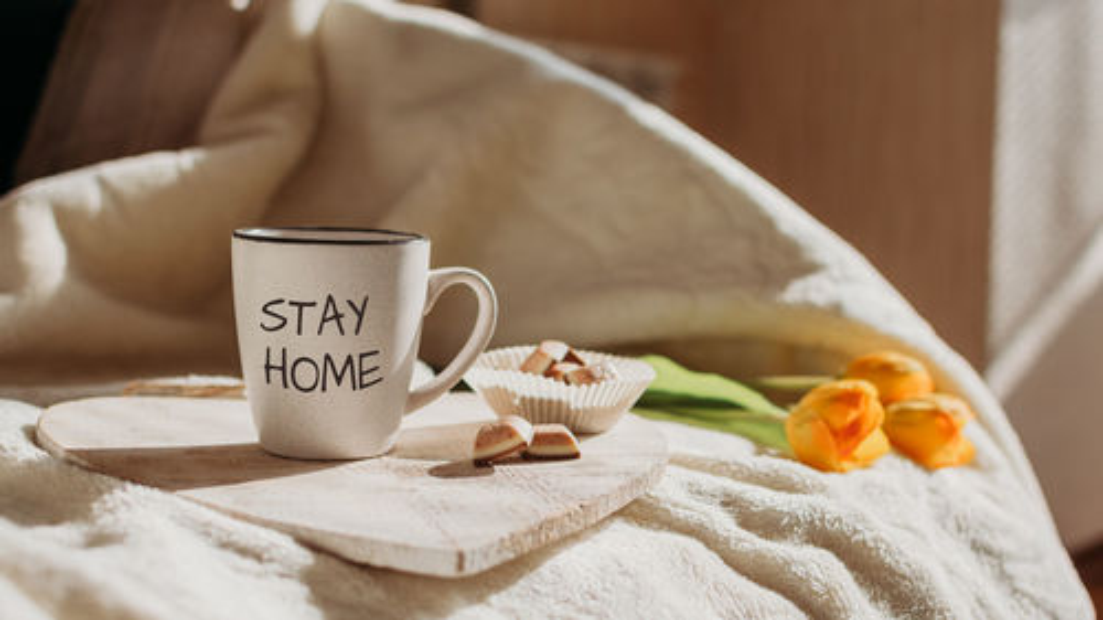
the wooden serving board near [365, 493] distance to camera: 68.0cm.
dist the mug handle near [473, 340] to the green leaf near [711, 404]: 23.0cm.
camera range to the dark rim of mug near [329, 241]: 71.3cm.
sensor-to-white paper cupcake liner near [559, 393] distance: 80.0cm.
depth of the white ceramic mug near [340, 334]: 71.1cm.
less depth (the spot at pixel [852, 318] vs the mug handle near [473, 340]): The mug handle near [473, 340].
